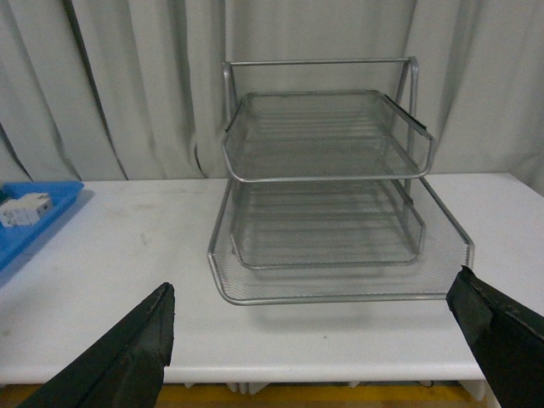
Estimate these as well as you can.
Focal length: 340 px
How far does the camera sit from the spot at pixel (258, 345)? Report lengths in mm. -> 391 mm.
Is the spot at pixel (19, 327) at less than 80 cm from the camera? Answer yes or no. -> Yes.
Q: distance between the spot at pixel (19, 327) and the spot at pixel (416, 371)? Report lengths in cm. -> 47.4 cm.
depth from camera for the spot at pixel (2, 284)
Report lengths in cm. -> 48.5 cm.
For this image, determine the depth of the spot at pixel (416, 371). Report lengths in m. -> 0.359 m.
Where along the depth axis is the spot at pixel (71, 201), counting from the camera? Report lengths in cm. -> 65.3 cm.
